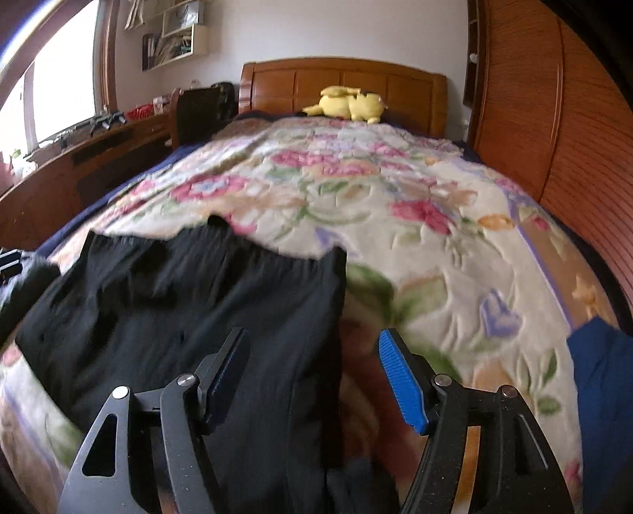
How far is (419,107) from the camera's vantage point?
1221 mm

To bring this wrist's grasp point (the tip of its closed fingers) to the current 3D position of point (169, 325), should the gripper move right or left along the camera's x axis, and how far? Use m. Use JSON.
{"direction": "left", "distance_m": 0.148}

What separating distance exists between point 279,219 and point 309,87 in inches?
54.41

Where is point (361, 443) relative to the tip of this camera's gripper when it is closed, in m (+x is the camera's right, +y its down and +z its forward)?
(0.035, 0.102, 0.030)

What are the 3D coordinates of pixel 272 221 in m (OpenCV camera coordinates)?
(-0.076, -0.086, 0.426)

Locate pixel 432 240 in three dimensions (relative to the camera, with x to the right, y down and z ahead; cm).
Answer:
(19.7, -5.0, 38.3)

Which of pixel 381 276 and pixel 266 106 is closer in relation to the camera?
pixel 381 276

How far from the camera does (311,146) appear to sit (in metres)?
0.909

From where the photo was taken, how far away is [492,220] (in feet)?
1.389

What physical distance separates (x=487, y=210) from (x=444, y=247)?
22.6cm

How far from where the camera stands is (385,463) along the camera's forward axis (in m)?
0.146

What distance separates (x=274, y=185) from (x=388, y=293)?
15.82 inches

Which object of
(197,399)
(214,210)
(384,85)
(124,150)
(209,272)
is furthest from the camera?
(384,85)

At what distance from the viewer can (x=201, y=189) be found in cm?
56.0

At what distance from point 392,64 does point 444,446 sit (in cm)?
178.9

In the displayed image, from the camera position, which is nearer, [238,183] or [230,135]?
[238,183]

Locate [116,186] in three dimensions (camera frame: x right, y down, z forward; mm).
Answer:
(-1174, -495, 1034)

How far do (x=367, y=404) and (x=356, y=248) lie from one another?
232 millimetres

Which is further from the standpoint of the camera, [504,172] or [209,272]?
[504,172]

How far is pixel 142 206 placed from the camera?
510 mm

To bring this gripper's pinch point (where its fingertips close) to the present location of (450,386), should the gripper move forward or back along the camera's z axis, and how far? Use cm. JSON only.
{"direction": "back", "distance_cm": 6.1}

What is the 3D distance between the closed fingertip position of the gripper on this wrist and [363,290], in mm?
177

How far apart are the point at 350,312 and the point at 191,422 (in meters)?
0.226

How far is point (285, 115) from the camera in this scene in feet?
4.183

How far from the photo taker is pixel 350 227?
41.1 centimetres

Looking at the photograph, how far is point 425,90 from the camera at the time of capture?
3.783 feet

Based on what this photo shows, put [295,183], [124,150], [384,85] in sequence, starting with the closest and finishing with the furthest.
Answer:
[295,183] < [124,150] < [384,85]
